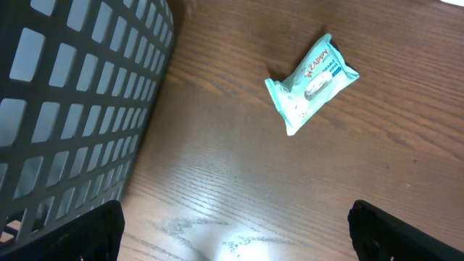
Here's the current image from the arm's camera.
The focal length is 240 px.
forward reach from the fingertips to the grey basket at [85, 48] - 9 centimeters
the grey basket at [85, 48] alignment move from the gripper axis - left by 10 centimeters, then up by 5 centimeters
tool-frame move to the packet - right by 11 centimeters, then up by 1 centimeter, then forward by 23 centimeters
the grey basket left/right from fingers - left by 10 centimeters
